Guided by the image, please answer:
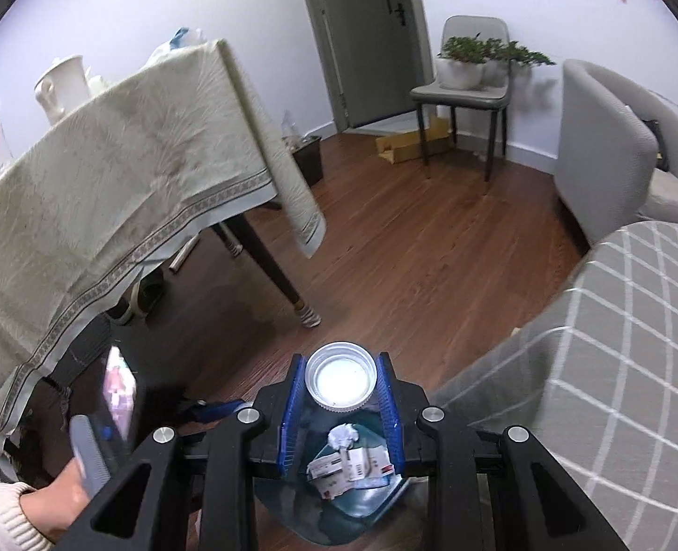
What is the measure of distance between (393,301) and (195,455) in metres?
0.78

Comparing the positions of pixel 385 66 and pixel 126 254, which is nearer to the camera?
pixel 126 254

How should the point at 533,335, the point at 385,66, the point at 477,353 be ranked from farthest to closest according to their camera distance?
the point at 385,66, the point at 477,353, the point at 533,335

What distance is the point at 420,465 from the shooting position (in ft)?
0.20

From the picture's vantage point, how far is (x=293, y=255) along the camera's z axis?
1.06m

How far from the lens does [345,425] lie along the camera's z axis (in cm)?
55.6

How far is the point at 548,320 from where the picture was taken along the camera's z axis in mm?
133

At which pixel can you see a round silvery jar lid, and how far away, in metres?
(341, 378), 0.113 metres

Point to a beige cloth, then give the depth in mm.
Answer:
(106,182), 279 mm

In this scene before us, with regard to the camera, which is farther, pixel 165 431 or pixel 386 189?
pixel 386 189

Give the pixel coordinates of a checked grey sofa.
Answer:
(622, 344)

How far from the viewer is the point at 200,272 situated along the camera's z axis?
112.0 cm

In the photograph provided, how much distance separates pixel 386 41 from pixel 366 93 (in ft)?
1.78

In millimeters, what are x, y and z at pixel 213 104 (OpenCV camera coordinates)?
(-182, -250, 337)

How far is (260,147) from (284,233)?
0.77m

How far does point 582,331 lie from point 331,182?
56.71 inches

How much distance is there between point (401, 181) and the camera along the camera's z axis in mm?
1309

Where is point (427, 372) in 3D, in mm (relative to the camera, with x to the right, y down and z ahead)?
(212, 230, 637)

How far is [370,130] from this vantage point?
2.00 m

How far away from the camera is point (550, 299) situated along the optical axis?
26.93 inches
